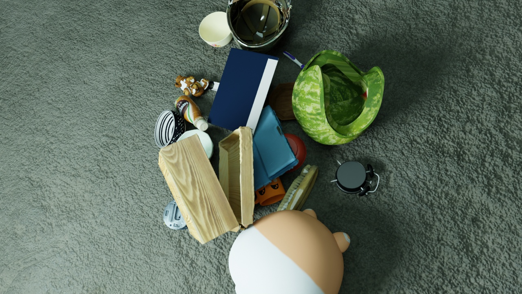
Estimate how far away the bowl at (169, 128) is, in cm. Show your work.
Opposite edges: (166, 109), (166, 146)
True size: about 11.5 cm
Apparent size = 146 - 109 = 37 px
Focal length: about 370 px
Distance = focal length * true size / apparent size = 370 * 11.5 / 37 = 115.0 cm
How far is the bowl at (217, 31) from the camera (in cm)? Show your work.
Opposite edges: (216, 11), (217, 47)
True size: about 12.0 cm
Apparent size = sqrt((217 - 216)^2 + (47 - 11)^2) = 36 px
Distance = focal length * true size / apparent size = 370 * 12.0 / 36 = 123.3 cm
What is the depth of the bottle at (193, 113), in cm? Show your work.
Opposite edges: (177, 98), (206, 129)
True size: about 13.3 cm
Apparent size = sqrt((206 - 177)^2 + (129 - 98)^2) = 42 px
Distance = focal length * true size / apparent size = 370 * 13.3 / 42 = 117.2 cm
